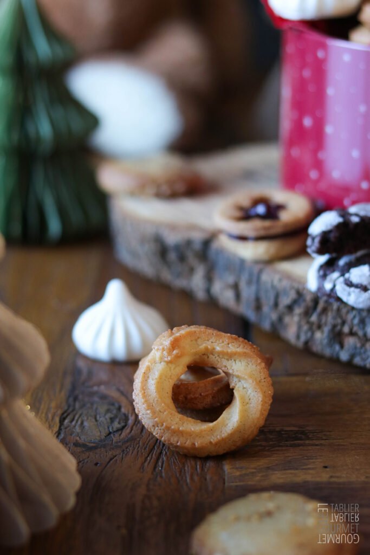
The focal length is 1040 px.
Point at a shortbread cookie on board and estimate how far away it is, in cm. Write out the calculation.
Location: (150, 176)
Edges: (97, 175), (205, 179)
Size in pixels = √((205 − 97)² + (179 − 175)²) = 108 px
Physical size ≈ 5.7 cm
Depth = focal length × physical size ÷ size in pixels = 1040 × 5.7 ÷ 108 = 54.9 cm
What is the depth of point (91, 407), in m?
0.43
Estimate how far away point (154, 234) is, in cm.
51.9
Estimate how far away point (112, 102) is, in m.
0.62
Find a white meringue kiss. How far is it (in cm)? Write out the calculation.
Location: (117, 327)
Edges: (72, 338), (162, 317)
Size in pixels = √((162 − 72)² + (338 − 317)²) = 92 px
Physical size ≈ 4.1 cm
Depth = focal length × physical size ÷ size in pixels = 1040 × 4.1 ÷ 92 = 46.3 cm
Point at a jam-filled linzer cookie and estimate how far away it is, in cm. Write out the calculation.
Location: (264, 224)
Edges: (218, 227), (311, 219)
Size in pixels = √((311 − 218)² + (227 − 219)²) = 93 px
Physical size ≈ 4.2 cm
Depth = focal length × physical size ÷ size in pixels = 1040 × 4.2 ÷ 93 = 47.0 cm
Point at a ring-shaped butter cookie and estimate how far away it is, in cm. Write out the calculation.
Location: (214, 356)
Edges: (134, 380), (271, 400)
Size in pixels = √((271 − 134)² + (400 − 380)²) = 138 px
Physical size ≈ 5.2 cm
Depth = focal length × physical size ÷ size in pixels = 1040 × 5.2 ÷ 138 = 39.2 cm
